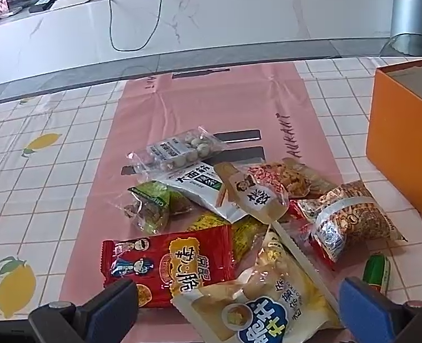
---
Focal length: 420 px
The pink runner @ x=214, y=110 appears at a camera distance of 60.1 cm.
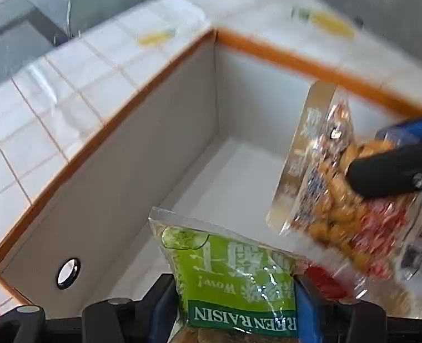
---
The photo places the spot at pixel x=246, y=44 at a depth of 27.3 cm.
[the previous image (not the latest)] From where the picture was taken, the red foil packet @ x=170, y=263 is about 35.5 cm away.
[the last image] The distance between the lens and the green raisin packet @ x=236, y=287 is 12.6 cm.
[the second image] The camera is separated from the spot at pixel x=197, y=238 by 13.4 cm.
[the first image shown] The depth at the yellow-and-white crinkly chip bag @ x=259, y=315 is 27.8 cm.
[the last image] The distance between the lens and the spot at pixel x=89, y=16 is 123.5 cm.
